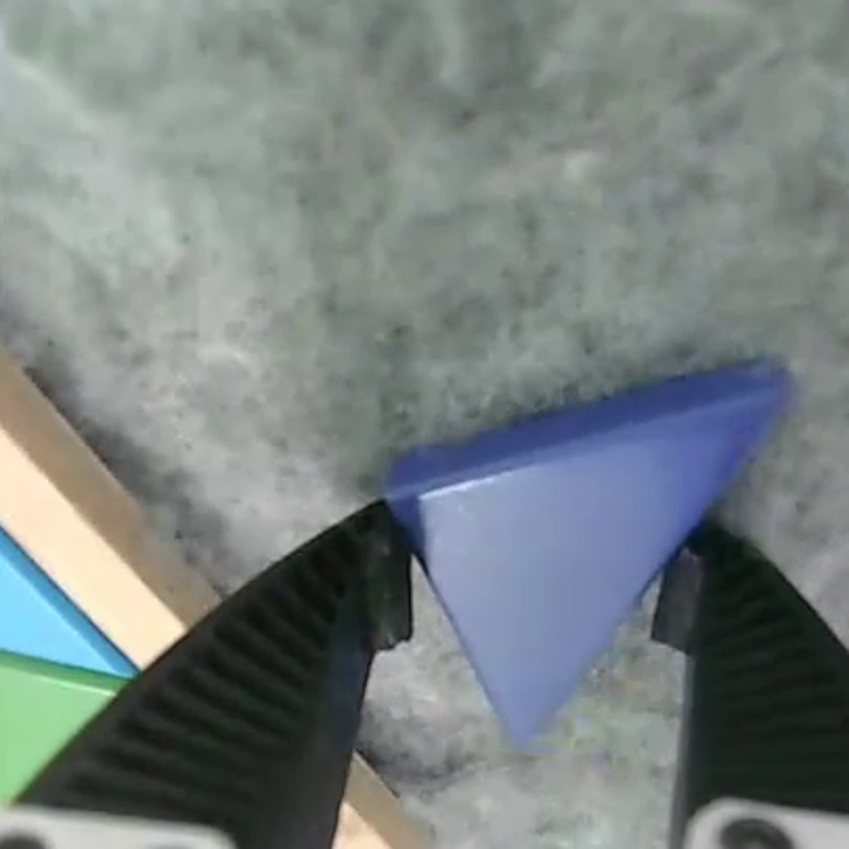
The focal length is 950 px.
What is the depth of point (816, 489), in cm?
11.8
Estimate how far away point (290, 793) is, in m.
0.08
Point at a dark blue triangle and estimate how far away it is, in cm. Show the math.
Pixel: (569, 508)
Edges: (487, 432), (666, 568)
Span in pixels = √((666 - 487)² + (568 - 432)²) = 225 px
True span ≈ 2.6 cm
Depth = focal length × true span / span in pixels = 950 × 2.6 / 225 = 11.0 cm
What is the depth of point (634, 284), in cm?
10.4
